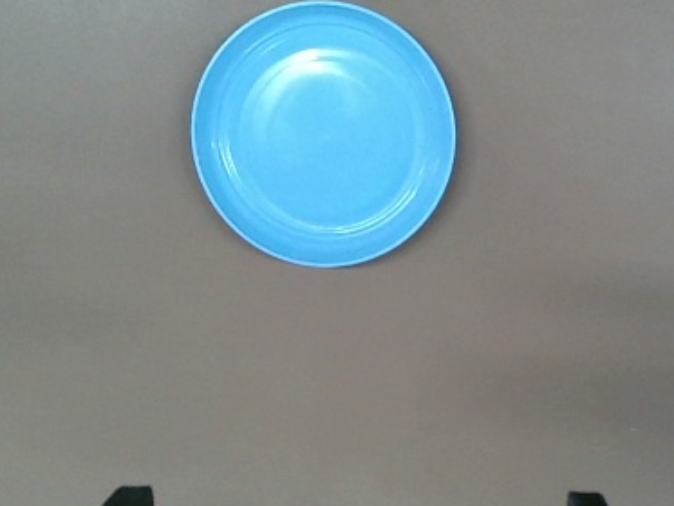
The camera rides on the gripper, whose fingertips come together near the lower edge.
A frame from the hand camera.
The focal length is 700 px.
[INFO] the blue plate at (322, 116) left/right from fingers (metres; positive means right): -0.056
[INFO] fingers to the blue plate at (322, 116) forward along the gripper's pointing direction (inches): 15.6
